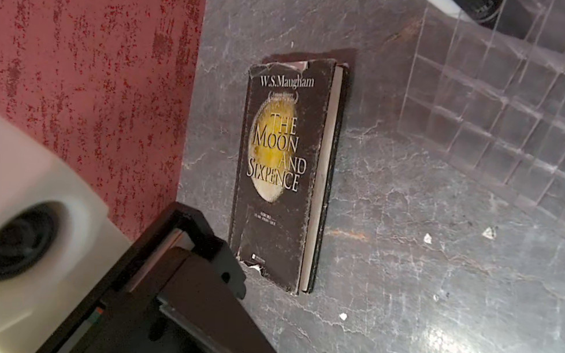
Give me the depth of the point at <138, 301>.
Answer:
5.2in
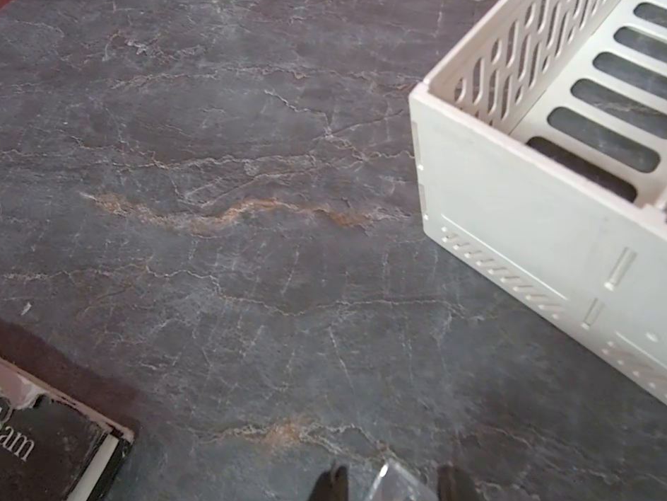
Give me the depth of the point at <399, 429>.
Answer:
7.7in
